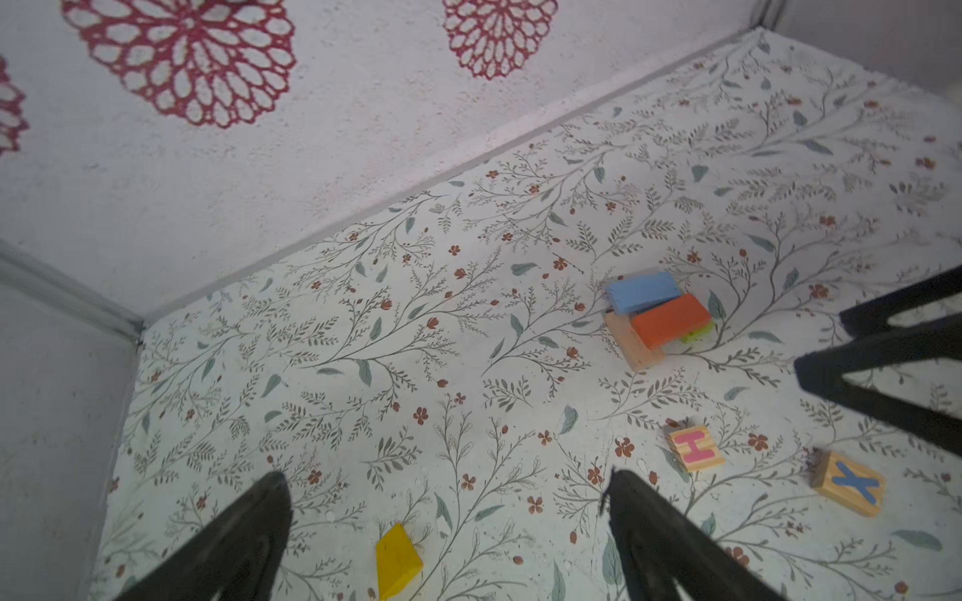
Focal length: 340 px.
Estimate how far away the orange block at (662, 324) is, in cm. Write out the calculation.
True span ≈ 6.5 cm
Opposite edges: (639, 335), (703, 306)
Span in pixels = √((703 - 639)² + (335 - 306)²) = 70 px
Depth = focal length · true span / span in pixels = 340 · 6.5 / 70 = 31.6 cm
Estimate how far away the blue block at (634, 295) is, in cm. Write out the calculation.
True span ≈ 6.5 cm
Opposite edges: (611, 300), (677, 286)
Span in pixels = √((677 - 611)² + (300 - 286)²) = 67 px
Depth = focal length · true span / span in pixels = 340 · 6.5 / 67 = 33.0 cm
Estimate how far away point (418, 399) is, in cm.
37.6
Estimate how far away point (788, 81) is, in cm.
47.6
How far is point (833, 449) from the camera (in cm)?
26.9
